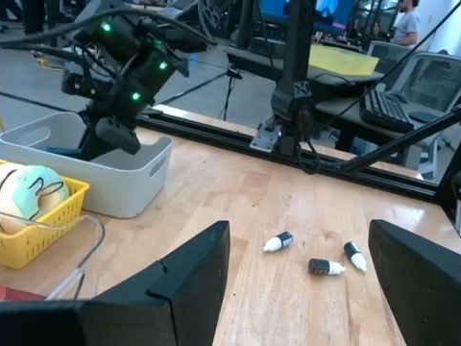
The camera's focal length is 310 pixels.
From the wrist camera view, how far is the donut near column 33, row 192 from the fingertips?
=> 34.0 cm
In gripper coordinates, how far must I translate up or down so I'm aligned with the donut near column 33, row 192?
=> 7.3 cm down
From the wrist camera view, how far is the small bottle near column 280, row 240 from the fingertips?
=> 34.4 cm
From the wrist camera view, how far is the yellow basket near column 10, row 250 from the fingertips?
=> 34.3 cm
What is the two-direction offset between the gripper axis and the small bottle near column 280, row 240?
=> 0.5 cm to the right / 18.3 cm down
